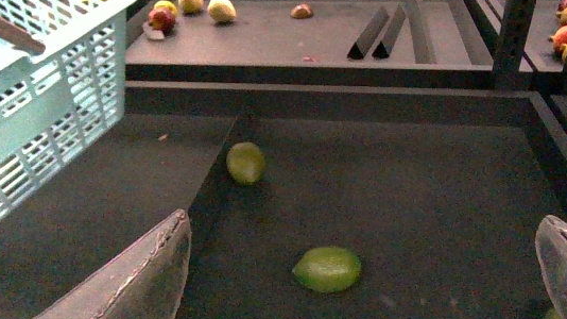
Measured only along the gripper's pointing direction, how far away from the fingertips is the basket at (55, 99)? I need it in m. Approx. 0.285 meters
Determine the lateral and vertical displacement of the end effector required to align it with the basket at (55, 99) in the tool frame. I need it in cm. Left by 26.8 centimeters and down by 10.2 centimeters
